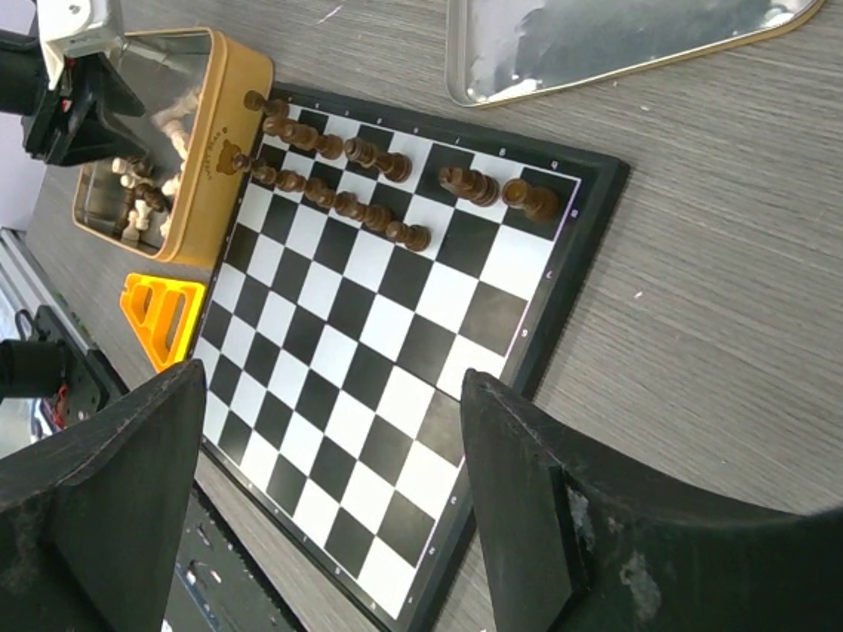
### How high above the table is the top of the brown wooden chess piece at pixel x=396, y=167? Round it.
It reaches 6 cm.

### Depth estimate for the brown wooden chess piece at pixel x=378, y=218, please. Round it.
Approximately 39 cm.

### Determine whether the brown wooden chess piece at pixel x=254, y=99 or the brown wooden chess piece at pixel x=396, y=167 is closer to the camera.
That would be the brown wooden chess piece at pixel x=396, y=167.

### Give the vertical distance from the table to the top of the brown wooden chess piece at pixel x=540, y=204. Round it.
Its top is 4 cm up.

